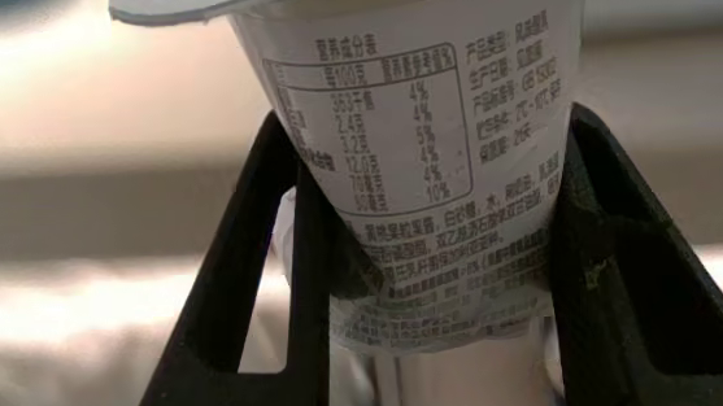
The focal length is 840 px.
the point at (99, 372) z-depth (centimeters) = 82.6
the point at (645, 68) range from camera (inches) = 20.7
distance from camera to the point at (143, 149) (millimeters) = 511
